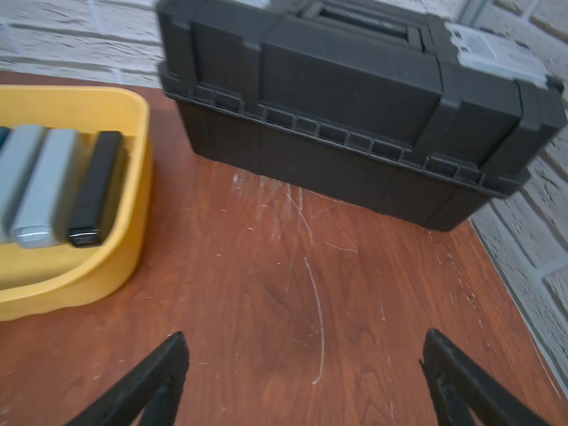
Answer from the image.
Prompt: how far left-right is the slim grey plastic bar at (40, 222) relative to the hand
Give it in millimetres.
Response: 258 mm left

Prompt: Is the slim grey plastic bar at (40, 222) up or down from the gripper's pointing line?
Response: down

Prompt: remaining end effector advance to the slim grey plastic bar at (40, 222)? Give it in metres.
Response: 0.133 m

